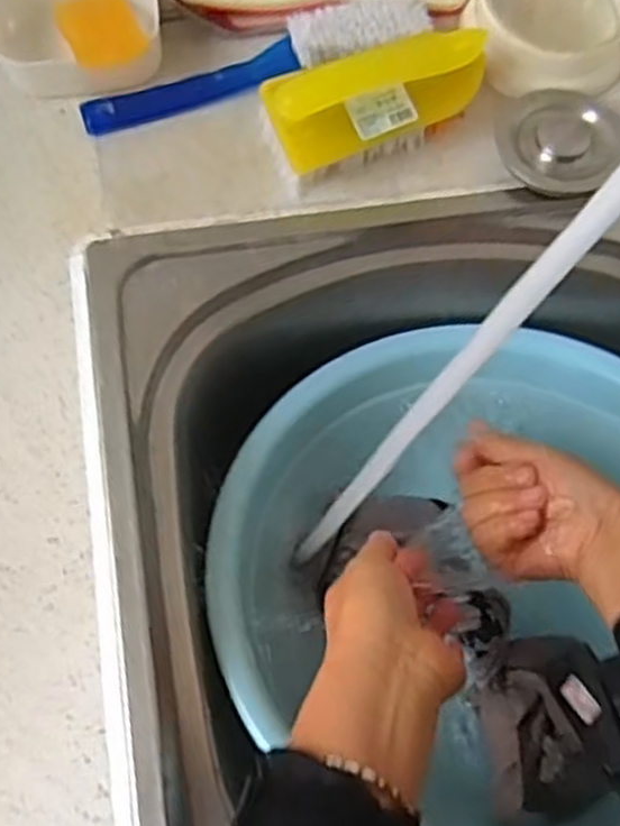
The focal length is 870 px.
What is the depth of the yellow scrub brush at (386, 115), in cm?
53.5
